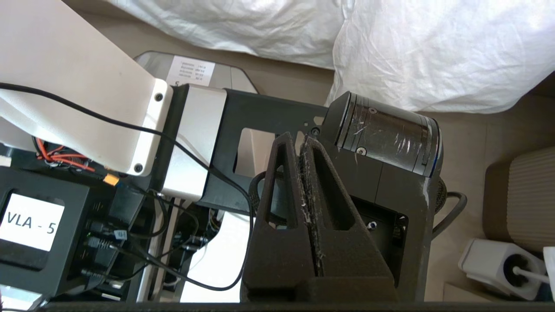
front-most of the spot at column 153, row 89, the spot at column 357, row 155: the spot at column 357, row 155
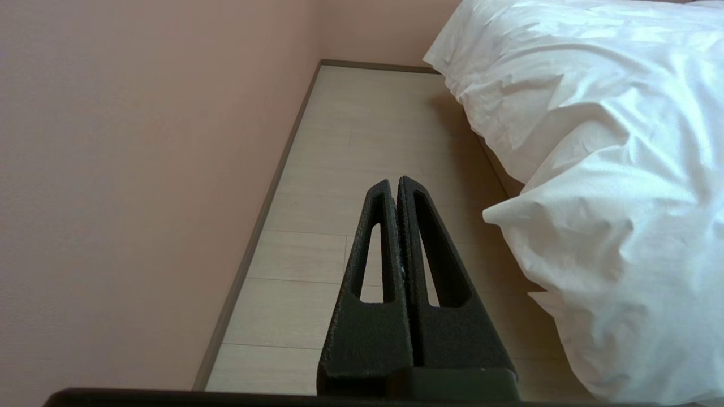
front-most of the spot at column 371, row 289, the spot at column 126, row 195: the spot at column 126, row 195
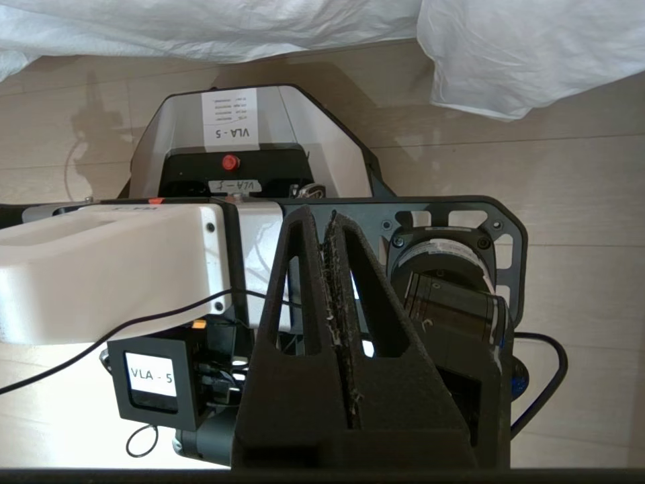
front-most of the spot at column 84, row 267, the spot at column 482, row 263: the spot at column 84, row 267
